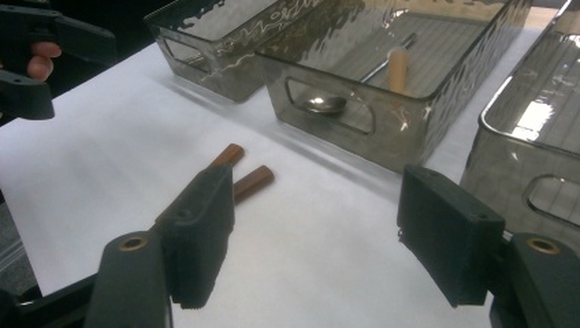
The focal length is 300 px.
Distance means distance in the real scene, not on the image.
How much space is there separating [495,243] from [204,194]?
7.1cm

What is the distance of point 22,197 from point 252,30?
11.53 inches

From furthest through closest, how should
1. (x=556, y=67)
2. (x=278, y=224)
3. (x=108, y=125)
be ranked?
1. (x=108, y=125)
2. (x=556, y=67)
3. (x=278, y=224)

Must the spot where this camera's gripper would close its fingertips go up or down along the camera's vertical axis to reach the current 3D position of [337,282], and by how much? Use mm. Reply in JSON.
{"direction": "down", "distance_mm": 69}

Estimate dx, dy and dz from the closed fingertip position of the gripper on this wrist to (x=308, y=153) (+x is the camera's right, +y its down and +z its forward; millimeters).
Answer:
(8, -16, 156)

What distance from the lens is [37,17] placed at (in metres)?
0.21

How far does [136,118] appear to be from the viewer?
36.1cm

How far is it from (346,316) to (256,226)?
90mm

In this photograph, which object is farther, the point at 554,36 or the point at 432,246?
the point at 554,36

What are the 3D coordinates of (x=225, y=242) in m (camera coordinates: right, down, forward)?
(-0.019, 0.023, 0.089)

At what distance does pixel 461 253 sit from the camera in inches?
2.78

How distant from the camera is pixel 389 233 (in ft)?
0.67

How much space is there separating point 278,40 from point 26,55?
192 mm

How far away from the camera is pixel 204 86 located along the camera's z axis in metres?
0.37

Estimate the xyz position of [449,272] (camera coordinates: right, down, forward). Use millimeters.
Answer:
(41, 28, 75)

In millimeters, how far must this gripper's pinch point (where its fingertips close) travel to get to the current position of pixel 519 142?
108

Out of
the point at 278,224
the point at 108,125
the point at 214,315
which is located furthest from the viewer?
the point at 108,125

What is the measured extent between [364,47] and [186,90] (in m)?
0.23

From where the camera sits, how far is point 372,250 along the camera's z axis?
199 mm

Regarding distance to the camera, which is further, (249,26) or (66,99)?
(66,99)

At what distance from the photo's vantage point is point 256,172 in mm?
252

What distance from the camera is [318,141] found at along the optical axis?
27.5 cm

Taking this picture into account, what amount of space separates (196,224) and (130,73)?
461 mm

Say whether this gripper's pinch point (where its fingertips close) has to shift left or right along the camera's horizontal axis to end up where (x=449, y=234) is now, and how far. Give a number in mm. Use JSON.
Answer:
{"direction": "right", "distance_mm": 32}

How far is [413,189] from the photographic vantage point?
0.297 feet

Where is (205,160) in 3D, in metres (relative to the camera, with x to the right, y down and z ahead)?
(-0.081, -0.004, 0.289)

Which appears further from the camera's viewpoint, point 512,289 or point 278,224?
point 278,224
